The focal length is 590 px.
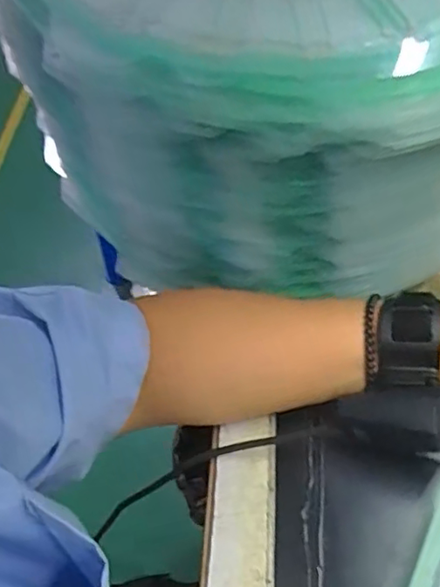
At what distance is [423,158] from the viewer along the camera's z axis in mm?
330

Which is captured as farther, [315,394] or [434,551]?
[315,394]

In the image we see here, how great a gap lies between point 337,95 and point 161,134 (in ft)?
0.310

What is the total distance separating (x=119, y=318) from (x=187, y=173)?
9.2cm

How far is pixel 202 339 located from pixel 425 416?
0.437 feet

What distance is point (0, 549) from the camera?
0.893ft

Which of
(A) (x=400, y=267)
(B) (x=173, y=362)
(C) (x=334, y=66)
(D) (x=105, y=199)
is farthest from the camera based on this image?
(D) (x=105, y=199)

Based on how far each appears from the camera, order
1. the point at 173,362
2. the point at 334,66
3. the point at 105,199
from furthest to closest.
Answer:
the point at 105,199, the point at 173,362, the point at 334,66

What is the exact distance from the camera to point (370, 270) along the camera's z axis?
1.316 ft

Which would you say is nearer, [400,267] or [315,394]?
[315,394]

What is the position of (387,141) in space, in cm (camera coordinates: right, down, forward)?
(8.9, -7.8, 31.7)

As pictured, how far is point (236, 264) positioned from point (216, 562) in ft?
0.629

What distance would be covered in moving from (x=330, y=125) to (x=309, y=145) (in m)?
0.015

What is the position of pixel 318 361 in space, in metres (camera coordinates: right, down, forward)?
(0.058, 0.040, 0.341)

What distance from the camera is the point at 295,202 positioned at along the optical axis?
360 millimetres

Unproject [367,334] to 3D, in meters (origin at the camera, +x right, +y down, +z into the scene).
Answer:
(0.086, 0.024, 0.335)

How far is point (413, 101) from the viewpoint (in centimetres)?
31.3

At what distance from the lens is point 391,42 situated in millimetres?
324

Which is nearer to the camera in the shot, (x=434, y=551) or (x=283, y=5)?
(x=434, y=551)

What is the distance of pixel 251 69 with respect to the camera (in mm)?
322

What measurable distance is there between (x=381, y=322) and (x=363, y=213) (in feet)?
0.230

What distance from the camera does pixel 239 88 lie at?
0.318 meters

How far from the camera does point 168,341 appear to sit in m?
0.346
